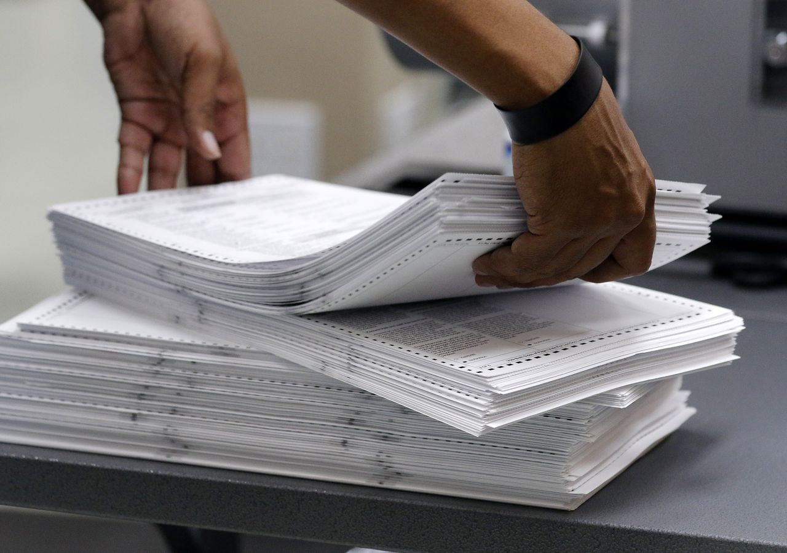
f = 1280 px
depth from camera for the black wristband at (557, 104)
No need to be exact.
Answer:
Around 29 in
